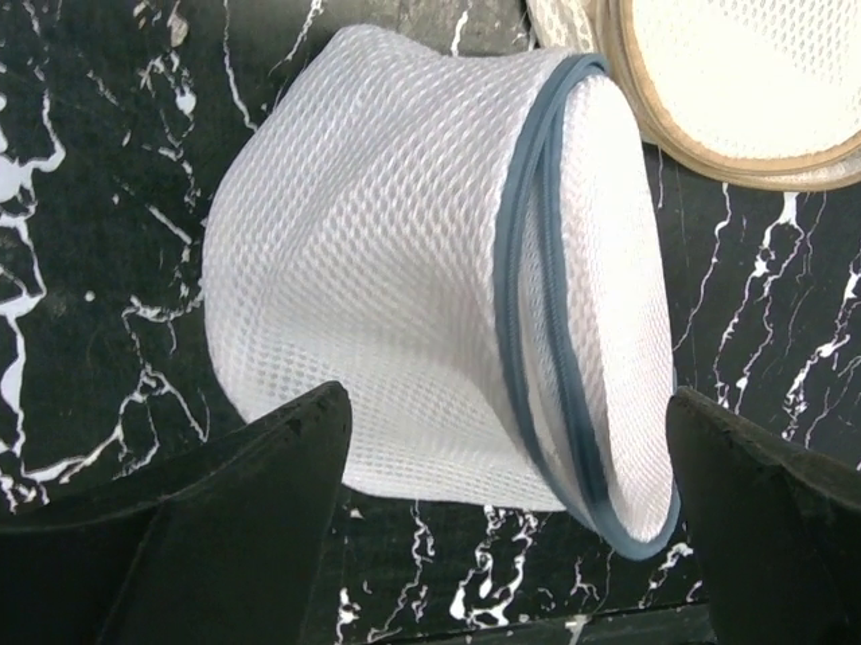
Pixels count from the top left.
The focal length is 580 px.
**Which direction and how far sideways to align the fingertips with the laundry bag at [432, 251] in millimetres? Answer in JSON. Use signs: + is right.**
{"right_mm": -17}

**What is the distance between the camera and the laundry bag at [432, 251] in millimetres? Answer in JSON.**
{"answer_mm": 139}

